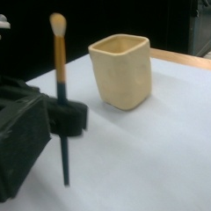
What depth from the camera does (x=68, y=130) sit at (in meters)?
0.154

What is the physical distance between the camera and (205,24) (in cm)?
160.3

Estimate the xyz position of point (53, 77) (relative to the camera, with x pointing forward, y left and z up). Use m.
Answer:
(0.522, 0.135, 0.075)

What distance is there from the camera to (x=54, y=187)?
25.2 cm

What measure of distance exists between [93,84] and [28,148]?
382 mm

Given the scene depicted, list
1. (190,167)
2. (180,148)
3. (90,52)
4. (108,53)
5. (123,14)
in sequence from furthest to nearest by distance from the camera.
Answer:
1. (123,14)
2. (90,52)
3. (108,53)
4. (180,148)
5. (190,167)

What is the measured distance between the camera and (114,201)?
0.716ft

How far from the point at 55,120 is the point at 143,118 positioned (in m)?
0.200

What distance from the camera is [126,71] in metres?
0.295

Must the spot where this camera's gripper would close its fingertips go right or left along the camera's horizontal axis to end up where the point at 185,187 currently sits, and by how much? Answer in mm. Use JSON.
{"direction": "right", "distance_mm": 71}

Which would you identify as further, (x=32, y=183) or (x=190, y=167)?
(x=32, y=183)

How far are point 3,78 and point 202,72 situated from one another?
1.257 ft

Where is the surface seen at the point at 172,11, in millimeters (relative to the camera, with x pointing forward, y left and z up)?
(1289, -472, 664)

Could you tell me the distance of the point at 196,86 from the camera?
14.57 inches

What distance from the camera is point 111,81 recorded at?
1.044ft

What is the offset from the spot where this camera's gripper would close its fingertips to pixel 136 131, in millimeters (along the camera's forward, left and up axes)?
(192, -28, -35)

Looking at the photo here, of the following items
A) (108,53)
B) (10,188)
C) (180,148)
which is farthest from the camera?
(108,53)

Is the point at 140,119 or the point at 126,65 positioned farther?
the point at 140,119

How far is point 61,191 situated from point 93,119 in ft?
0.451

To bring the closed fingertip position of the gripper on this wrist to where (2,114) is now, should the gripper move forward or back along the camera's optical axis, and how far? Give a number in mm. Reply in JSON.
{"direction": "back", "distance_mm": 37}

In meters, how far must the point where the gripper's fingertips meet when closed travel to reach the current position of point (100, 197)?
0.156

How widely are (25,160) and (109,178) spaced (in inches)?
7.41

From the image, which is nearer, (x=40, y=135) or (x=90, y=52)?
(x=40, y=135)

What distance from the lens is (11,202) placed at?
0.814ft

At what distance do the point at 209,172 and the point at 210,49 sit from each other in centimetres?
211.2

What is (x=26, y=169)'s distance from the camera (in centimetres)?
7.3

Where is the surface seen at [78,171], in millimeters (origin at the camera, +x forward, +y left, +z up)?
(263, 35, -89)
